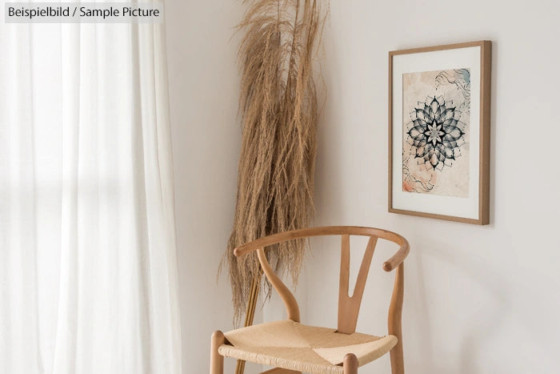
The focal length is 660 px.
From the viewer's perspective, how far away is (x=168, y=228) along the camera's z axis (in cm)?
254

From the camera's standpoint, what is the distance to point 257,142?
272 centimetres

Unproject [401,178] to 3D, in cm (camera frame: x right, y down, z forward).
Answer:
(46, -3, 250)

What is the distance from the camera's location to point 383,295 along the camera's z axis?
2.65 metres

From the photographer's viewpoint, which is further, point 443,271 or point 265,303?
point 265,303

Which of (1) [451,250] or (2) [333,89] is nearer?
(1) [451,250]

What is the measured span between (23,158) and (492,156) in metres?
1.57

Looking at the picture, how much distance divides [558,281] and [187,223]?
1477 mm

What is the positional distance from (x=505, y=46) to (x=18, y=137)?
1629 millimetres

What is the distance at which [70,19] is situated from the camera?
229 cm

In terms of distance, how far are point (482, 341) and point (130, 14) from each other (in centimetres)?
171

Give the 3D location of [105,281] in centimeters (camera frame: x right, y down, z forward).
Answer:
(-64, 35, 242)

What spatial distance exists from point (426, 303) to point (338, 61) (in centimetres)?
105

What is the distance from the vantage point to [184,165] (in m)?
2.78

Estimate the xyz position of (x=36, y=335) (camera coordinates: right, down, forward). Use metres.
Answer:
(-0.83, 0.51, 2.25)

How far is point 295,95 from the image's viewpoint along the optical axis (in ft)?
8.90

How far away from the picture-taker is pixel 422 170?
242 centimetres

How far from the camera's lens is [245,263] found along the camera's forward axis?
8.99ft

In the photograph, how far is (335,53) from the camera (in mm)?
2768

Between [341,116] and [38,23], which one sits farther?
[341,116]

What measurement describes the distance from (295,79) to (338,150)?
0.35m
